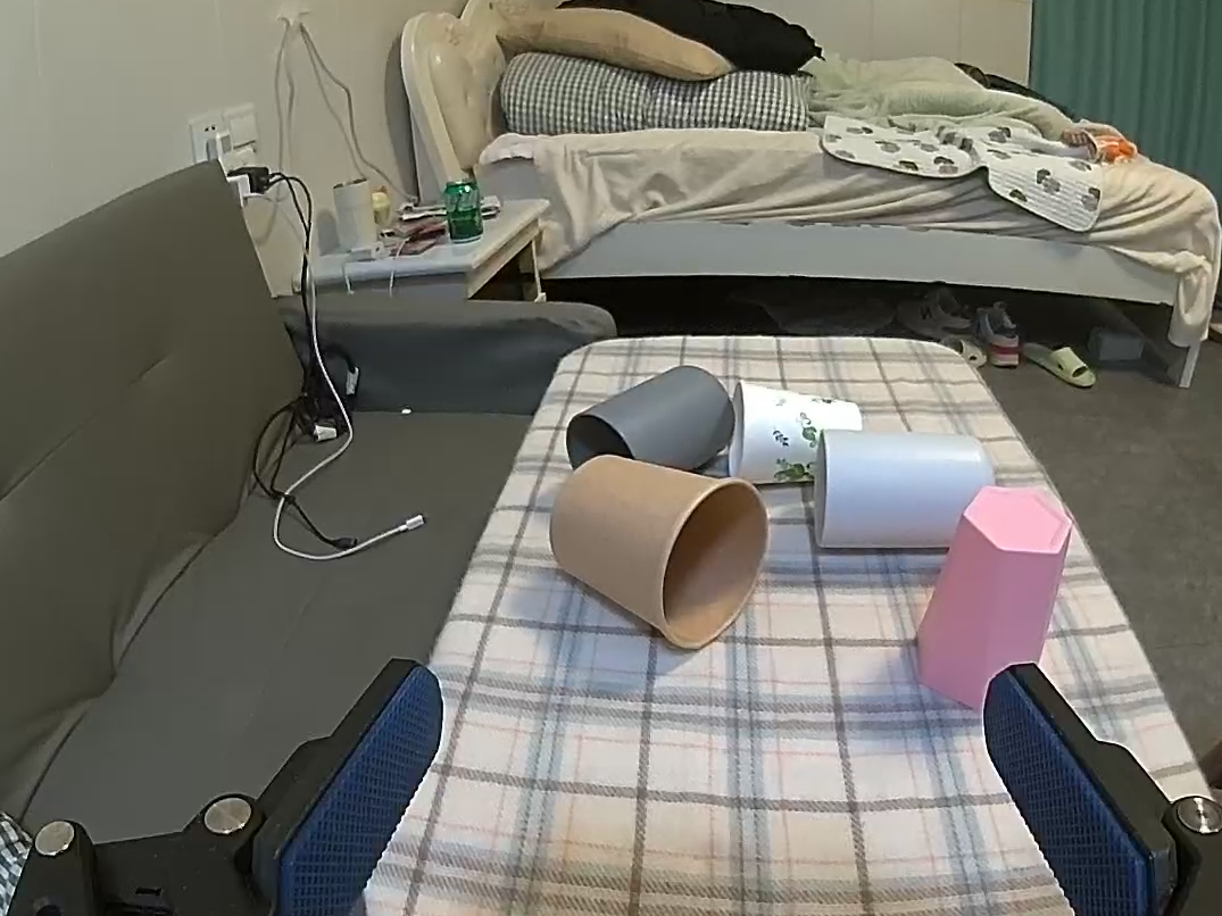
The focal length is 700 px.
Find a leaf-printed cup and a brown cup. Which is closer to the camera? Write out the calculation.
Leaf-printed cup: at (789, 430), depth ~ 44.4 cm
Brown cup: at (656, 547), depth ~ 31.7 cm
Depths: 31.7 < 44.4
Closer: brown cup
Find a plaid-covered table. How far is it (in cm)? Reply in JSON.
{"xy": [738, 787], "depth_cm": 28.8}
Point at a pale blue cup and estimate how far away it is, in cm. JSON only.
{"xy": [903, 489], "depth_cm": 38.4}
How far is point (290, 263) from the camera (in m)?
1.107
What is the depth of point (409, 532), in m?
0.755
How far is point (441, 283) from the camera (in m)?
1.138
